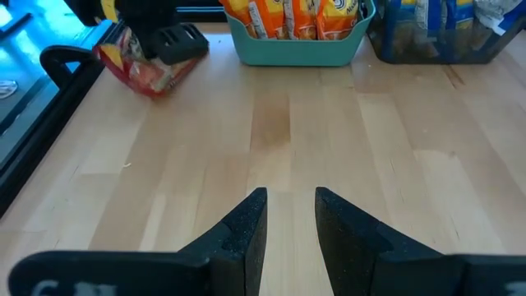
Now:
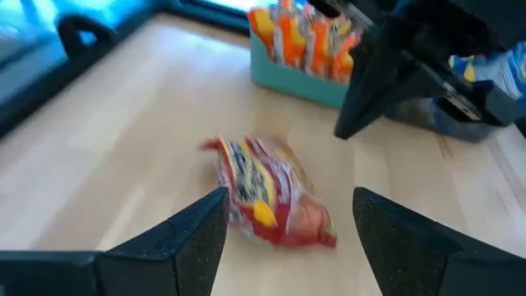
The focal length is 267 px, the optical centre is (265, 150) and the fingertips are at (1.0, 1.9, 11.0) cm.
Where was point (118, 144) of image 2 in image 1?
[130, 159]
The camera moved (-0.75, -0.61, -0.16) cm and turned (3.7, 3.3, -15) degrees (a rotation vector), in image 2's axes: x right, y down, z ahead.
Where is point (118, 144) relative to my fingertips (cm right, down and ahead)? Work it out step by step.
Match in image 1: (130, 159)
Lens distortion: small
With the camera's turn undone = (130, 159) rotated by (-3.7, -3.3, 15) degrees = (110, 138)
Shift in x = 110 - 118 = -8 px, too small to triangulate
Depth by eye ≈ 29.6 cm
Right of the camera = (x - centre x) × depth / focal length = (118 - 265) × 29.6 / 267 = -16.3 cm
Down from the camera = (y - centre y) × depth / focal length = (144 - 150) × 29.6 / 267 = -0.7 cm
Offset = (right, down, depth) - fingertips = (-16.3, -0.7, 29.6) - (1.0, 1.9, 11.0) = (-17.3, -2.6, 18.6) cm
Between the fingers? no
